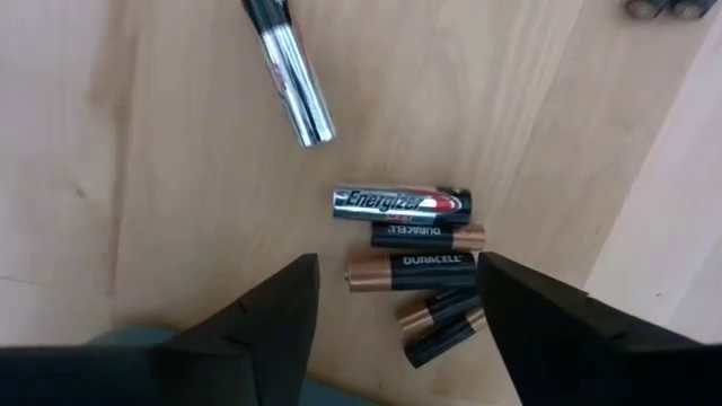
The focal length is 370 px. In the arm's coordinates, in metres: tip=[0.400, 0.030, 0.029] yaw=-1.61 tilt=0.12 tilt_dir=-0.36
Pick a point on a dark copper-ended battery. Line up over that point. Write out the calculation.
Dark copper-ended battery: pixel (412, 271)
Spot straight below the gripper: (390, 240)
Error right in the picture ≈ 0.007 m
Error up in the picture ≈ -0.011 m
Picture right, in the arm's axes = (cos(yaw), sin(yaw)) = (cos(-1.61), sin(-1.61)) = (-0.039, -0.999)
Picture up, in the arm's axes = (-sin(yaw), cos(yaw)) = (0.999, -0.039)
Move = error right × picture right + error up × picture up = 0.007 × (-0.039, -0.999) + (-0.011) × (0.999, -0.039) = (-0.011, -0.007) m
Goal = tip + move = (0.400, 0.030) + (-0.011, -0.007) = (0.389, 0.023) m
Distance to move = √((-0.011)² + (-0.007)²) = 0.013 m
Already lined up (within 0.02 m)? 0.013 < 0.02, so yes
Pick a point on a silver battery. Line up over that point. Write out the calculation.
Silver battery: pixel (402, 203)
Spot straight below the gripper: (390, 240)
Error right in the picture ≈ 0.002 m
Error up in the picture ≈ 0.014 m
Picture right, in the arm's axes = (cos(yaw), sin(yaw)) = (cos(-1.61), sin(-1.61)) = (-0.039, -0.999)
Picture up, in the arm's axes = (-sin(yaw), cos(yaw)) = (0.999, -0.039)
Move = error right × picture right + error up × picture up = 0.002 × (-0.039, -0.999) + 0.014 × (0.999, -0.039) = (0.014, -0.003) m
Goal = tip + move = (0.400, 0.030) + (0.014, -0.003) = (0.414, 0.027) m
Distance to move = √(0.014² + (-0.003)²) = 0.014 m
Already lined up (within 0.02 m)? 0.014 < 0.02, so yes
